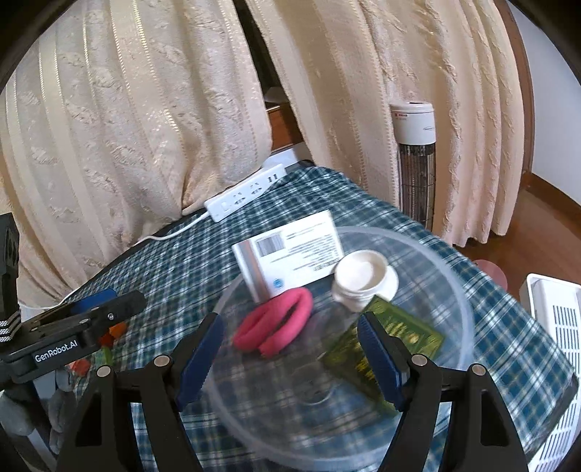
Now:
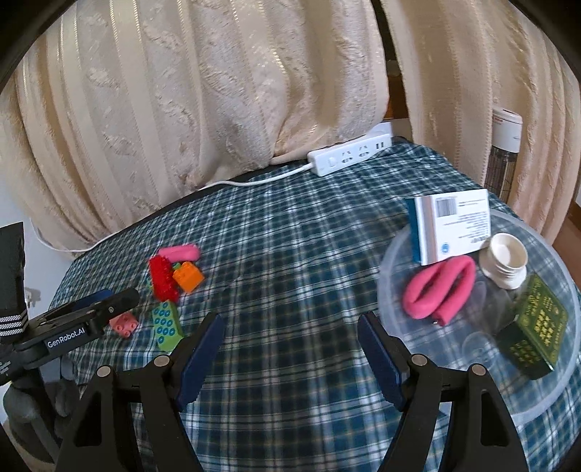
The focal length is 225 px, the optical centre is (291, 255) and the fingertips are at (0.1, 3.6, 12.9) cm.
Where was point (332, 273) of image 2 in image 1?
[197, 316]
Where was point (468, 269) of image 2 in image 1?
[301, 301]
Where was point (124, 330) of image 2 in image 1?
[81, 371]
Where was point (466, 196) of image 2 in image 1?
[297, 226]
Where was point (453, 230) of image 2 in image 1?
[285, 264]
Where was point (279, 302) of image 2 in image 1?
[164, 342]
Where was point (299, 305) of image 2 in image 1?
[174, 343]
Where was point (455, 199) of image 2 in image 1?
[281, 234]
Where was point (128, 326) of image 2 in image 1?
[84, 368]
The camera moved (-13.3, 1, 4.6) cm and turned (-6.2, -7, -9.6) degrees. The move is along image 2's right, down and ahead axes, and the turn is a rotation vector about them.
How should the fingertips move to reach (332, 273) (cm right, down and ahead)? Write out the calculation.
Match in image 1: (197, 316)
Lens distortion: too large to triangulate
Depth ≈ 22.6 cm
Right of the camera = (x - centre x) · depth / focal length = (332 - 291) · 22.6 / 225 = 4.1 cm
Down from the camera = (y - centre y) · depth / focal length = (273 - 255) · 22.6 / 225 = 1.8 cm
Offset = (right, down, depth) - fingertips = (4.1, 1.8, 22.6) - (0.1, 3.6, 12.9) = (4.0, -1.8, 9.7) cm
Between the fingers? no
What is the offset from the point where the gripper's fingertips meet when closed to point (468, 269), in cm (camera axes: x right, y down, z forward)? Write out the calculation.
Match in image 1: (301, 301)
Lens distortion: too large to triangulate
Depth ≈ 15.7 cm
Right of the camera ≈ 16.1 cm
Down from the camera ≈ 1.3 cm
Offset = (right, down, depth) - fingertips = (16.1, 1.3, 15.7) - (0.1, 3.6, 12.9) = (16.0, -2.3, 2.8) cm
Between the fingers? no
